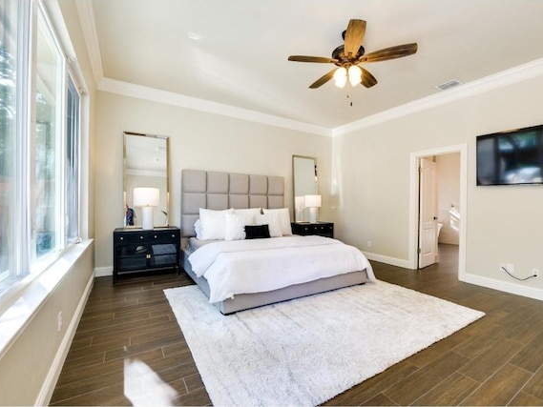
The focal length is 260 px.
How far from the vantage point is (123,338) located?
2.29 metres

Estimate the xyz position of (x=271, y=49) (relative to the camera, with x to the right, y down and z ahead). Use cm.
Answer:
(0, -186, 307)

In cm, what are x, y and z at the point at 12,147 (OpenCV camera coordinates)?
(-142, -31, 143)

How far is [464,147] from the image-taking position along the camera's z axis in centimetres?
394

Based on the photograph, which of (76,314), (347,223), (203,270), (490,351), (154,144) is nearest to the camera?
(490,351)

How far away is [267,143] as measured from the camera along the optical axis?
5.51 m

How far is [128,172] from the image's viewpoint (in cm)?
422

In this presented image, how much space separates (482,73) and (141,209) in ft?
18.0

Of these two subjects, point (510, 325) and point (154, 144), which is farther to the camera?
point (154, 144)

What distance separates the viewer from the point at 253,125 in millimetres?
5339

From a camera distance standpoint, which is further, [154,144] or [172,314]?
[154,144]

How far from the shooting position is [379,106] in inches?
188

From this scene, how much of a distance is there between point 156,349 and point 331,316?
169cm

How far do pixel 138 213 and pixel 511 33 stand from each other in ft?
17.6

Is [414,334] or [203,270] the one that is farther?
[203,270]

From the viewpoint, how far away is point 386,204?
513 centimetres

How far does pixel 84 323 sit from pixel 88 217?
4.88 ft

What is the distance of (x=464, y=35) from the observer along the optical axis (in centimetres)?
275

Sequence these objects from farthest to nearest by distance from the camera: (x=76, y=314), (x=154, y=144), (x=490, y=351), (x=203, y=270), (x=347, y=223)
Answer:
(x=347, y=223)
(x=154, y=144)
(x=203, y=270)
(x=76, y=314)
(x=490, y=351)

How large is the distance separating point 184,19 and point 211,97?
1979 millimetres

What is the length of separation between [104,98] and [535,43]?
5.80 meters

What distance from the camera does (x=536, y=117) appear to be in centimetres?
325

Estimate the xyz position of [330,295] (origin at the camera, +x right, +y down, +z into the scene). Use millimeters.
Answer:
(776, 1196, 3317)
